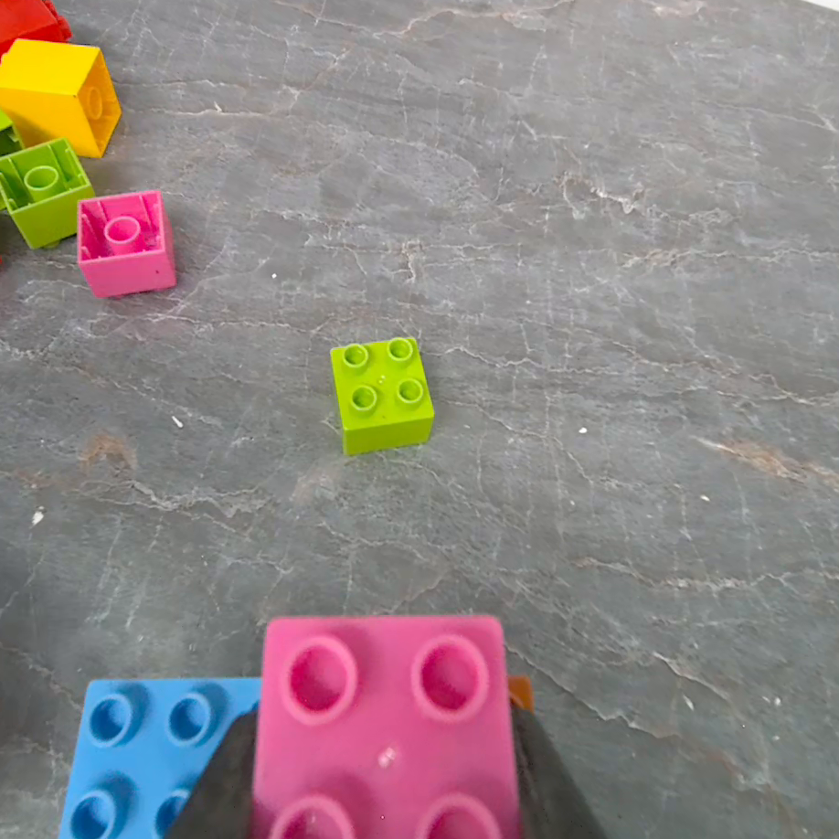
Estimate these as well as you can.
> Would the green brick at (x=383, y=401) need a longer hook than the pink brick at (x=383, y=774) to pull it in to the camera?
yes
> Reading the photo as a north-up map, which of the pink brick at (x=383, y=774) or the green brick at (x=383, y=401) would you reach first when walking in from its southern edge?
the pink brick
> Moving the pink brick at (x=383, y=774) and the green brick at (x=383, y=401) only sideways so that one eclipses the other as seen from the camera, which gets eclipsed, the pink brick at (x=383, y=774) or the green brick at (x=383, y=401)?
the green brick
